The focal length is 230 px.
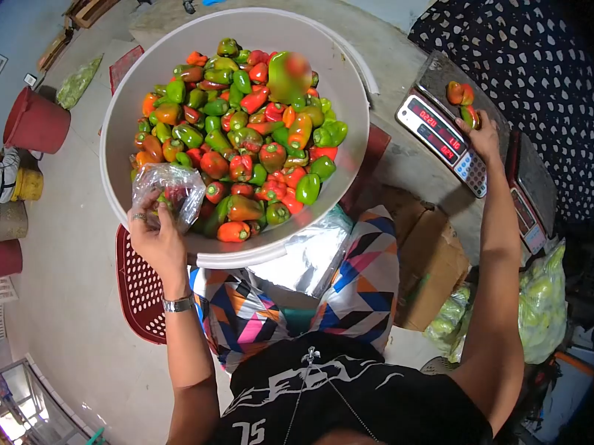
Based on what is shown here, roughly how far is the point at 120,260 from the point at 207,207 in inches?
16.56

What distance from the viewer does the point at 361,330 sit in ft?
1.447

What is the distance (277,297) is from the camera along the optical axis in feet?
2.347

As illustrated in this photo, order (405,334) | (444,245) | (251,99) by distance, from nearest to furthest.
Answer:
1. (251,99)
2. (444,245)
3. (405,334)

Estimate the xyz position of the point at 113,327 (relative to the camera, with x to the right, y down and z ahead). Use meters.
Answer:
(-1.034, 0.615, 0.891)

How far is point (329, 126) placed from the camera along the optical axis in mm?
453

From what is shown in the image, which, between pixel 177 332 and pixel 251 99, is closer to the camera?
pixel 177 332

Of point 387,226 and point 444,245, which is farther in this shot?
point 444,245

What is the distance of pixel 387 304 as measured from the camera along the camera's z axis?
0.453 meters

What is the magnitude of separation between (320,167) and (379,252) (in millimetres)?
219

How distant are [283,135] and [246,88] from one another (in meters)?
0.152

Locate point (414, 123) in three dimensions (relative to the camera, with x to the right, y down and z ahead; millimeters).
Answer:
(297, -242, 477)

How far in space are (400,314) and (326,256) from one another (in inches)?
20.01

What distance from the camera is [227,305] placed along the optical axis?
471 mm

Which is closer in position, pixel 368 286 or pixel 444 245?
pixel 368 286

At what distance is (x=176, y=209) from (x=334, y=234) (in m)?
0.342

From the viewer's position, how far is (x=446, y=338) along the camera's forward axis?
0.758 metres

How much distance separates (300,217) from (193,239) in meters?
0.241

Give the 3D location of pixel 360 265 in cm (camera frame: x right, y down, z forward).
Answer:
(13.8, 9.2, 47.5)

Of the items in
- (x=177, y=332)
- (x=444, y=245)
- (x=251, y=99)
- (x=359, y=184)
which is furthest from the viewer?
(x=444, y=245)

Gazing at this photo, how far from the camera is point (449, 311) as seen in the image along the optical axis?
0.739m

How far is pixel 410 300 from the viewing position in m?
0.783

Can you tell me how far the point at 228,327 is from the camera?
17.74 inches
